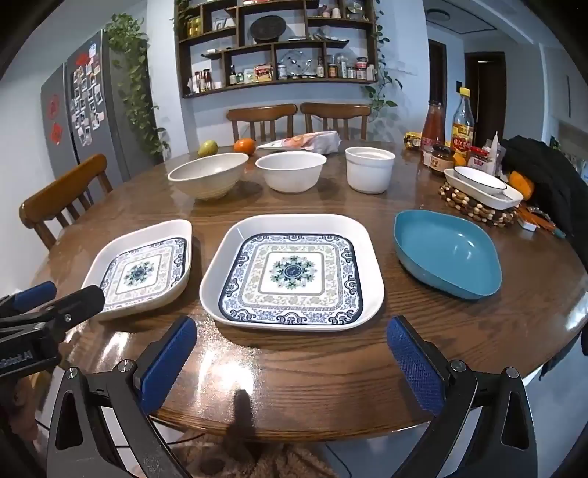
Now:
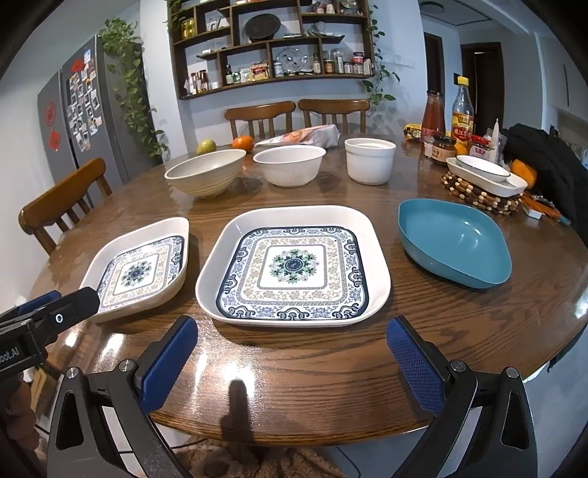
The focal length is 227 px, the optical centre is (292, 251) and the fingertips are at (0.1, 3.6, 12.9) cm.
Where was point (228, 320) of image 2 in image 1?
[230, 322]
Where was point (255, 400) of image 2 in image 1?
[255, 398]
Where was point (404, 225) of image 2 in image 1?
[399, 236]
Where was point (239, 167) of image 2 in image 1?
[241, 171]
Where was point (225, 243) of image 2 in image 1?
[227, 247]
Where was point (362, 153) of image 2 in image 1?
[362, 162]
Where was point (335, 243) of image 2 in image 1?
[333, 251]
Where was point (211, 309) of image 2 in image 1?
[214, 311]
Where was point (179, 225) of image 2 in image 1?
[181, 227]
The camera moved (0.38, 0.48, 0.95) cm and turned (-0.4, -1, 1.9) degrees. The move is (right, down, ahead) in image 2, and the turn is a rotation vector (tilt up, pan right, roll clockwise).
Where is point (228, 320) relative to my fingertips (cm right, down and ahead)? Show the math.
Match in image 1: (230, 322)
Lens distortion: small
Corrected for the turn = (230, 322) rotated by (0.4, 1, -1.9) degrees = (237, 322)
Parallax in x = 237 - 228 = 9 px, too small to triangulate
Depth by eye ≈ 13.6 cm
Right of the camera ≈ -4.1 cm
Down from the camera ≈ 4.4 cm
Offset = (right, down, depth) - fingertips = (-4.1, 4.4, 13.6) - (0.1, 3.6, 12.9) = (-4.2, 0.8, 0.7) cm
Between the fingers? maybe
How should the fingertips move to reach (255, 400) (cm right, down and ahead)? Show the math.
Match in image 1: (255, 398)
Lens distortion: too large to triangulate
Depth by eye ≈ 11.1 cm
Right of the camera ≈ -2.1 cm
Down from the camera ≈ 8.8 cm
Offset = (right, down, depth) - fingertips = (-2.1, 8.8, 11.1) - (0.1, 3.6, 12.9) = (-2.2, 5.2, -1.8) cm
Between the fingers? no
